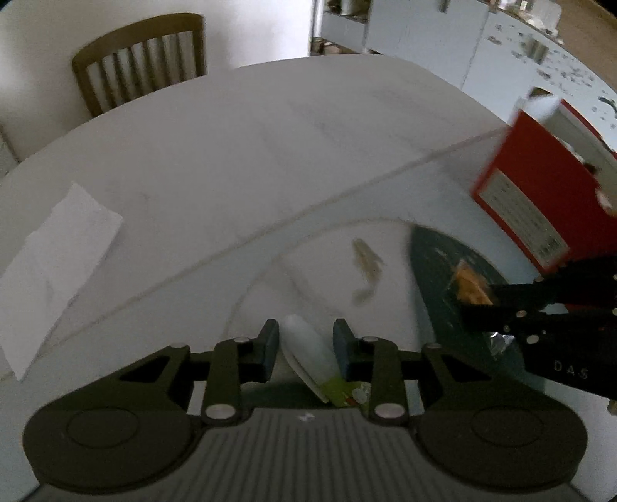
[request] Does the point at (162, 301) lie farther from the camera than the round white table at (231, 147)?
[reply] no
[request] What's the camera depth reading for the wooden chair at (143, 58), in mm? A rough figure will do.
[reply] 683 mm
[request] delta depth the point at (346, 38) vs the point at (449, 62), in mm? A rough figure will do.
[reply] 607 mm
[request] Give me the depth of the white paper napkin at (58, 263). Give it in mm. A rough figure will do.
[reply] 176 mm
